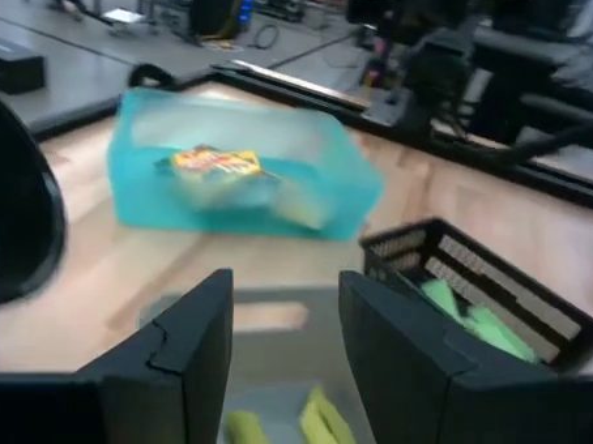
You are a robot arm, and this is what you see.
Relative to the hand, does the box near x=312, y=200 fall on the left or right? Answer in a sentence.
The side of the gripper that the box near x=312, y=200 is on is the right.

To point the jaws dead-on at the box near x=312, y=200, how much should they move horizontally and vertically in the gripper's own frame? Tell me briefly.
You'd move 1.9 in right and 2.6 in down.

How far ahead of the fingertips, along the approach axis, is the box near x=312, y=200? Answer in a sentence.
For the fingertips to be even with the box near x=312, y=200, the arm must advance 10.7 in.

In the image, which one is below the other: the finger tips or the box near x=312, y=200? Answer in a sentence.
In the image, the finger tips are below the box near x=312, y=200.

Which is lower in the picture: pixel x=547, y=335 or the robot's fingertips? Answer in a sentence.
Pixel x=547, y=335 is lower in the picture.

